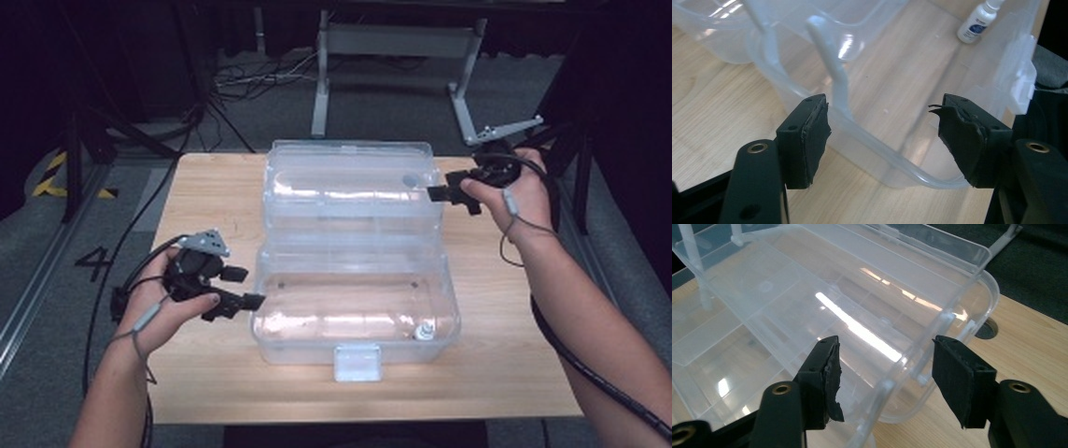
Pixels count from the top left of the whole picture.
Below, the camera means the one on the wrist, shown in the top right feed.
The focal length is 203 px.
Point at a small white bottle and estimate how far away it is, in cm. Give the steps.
Pixel: (978, 22)
Opposite edges: (972, 11), (988, 25)
Apparent size = sqrt((988 - 972)**2 + (25 - 11)**2) = 21 px
Real size ~ 3.1 cm
Distance = focal length * real size / apparent size = 203 * 3.1 / 21 = 30.0 cm
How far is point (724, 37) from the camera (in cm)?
25.0
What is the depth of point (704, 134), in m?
0.201
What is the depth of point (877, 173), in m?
0.202
